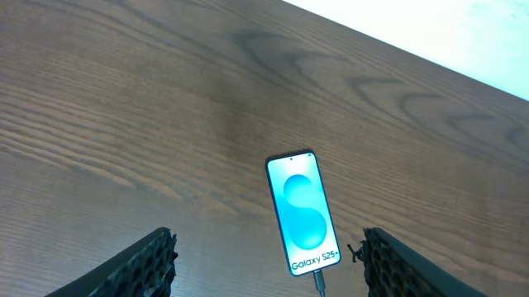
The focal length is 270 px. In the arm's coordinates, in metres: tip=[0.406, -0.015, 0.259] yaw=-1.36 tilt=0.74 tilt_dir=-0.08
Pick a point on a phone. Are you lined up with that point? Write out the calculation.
Phone: at (293, 170)
Where the gripper would land, going straight down: (213, 224)
Offset right in the picture ≈ 0.105 m
Offset up in the picture ≈ 0.074 m
Picture right, in the arm's axes = (cos(yaw), sin(yaw)) = (cos(-1.36), sin(-1.36)) = (0.209, -0.978)
Picture up, in the arm's axes = (-sin(yaw), cos(yaw)) = (0.978, 0.209)
Move = offset right × picture right + offset up × picture up = 0.105 × (0.209, -0.978) + 0.074 × (0.978, 0.209) = (0.094, -0.087) m
New position = tip + move = (0.406, -0.015) + (0.094, -0.087) = (0.500, -0.102) m
Length of the move = √(0.094² + (-0.087)²) = 0.128 m
Lined up (within 0.02 m)? 0.128 ≥ 0.02, so no
